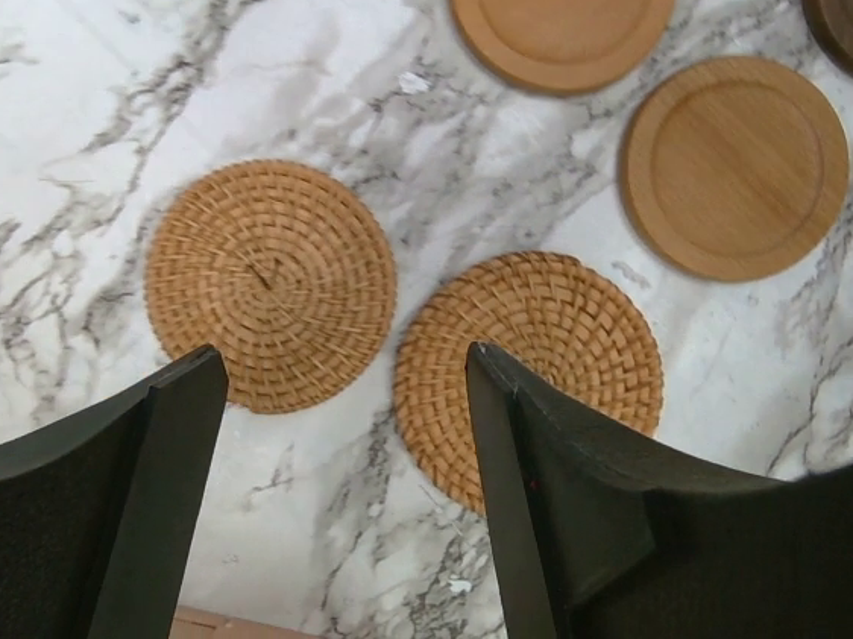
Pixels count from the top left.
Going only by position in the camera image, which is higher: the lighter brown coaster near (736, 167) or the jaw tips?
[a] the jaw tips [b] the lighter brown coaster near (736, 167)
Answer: [b]
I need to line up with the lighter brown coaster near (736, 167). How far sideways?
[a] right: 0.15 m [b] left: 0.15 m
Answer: [a]
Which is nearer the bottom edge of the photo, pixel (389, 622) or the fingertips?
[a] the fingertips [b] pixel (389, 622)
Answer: [b]
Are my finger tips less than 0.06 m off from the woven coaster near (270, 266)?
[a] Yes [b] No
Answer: [b]
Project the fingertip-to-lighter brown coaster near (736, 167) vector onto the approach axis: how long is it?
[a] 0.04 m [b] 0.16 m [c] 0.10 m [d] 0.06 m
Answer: [c]
